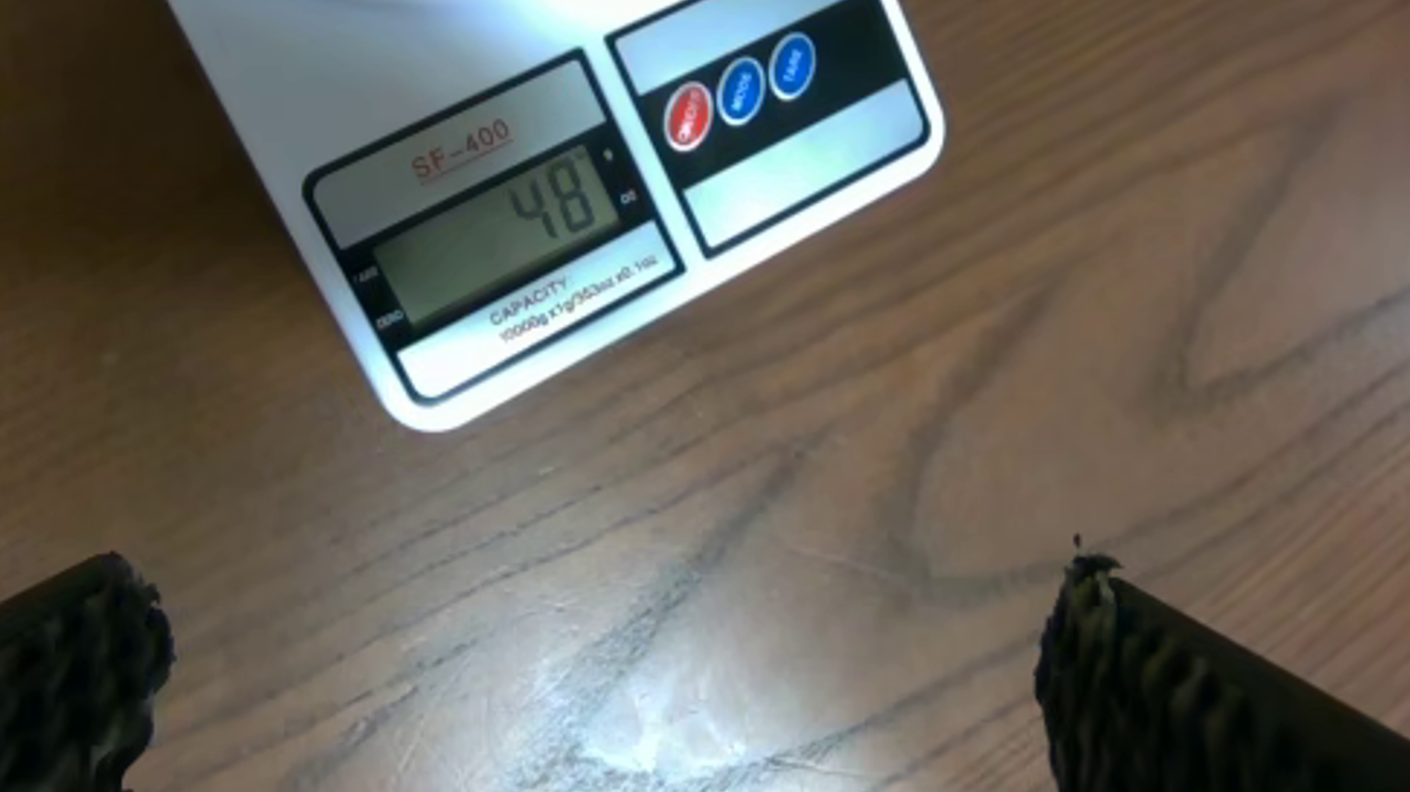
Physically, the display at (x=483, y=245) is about 5.0 centimetres in length.
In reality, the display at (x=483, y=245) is 2.0 centimetres wide.
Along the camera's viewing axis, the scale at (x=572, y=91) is 20.7 centimetres out.
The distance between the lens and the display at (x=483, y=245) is 20.4 centimetres.
